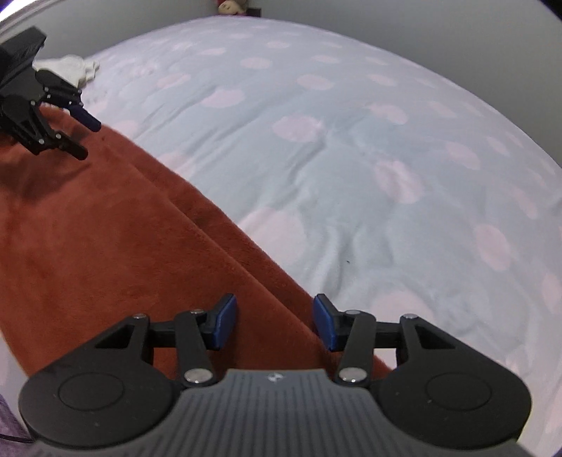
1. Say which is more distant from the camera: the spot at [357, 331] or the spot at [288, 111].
the spot at [288, 111]
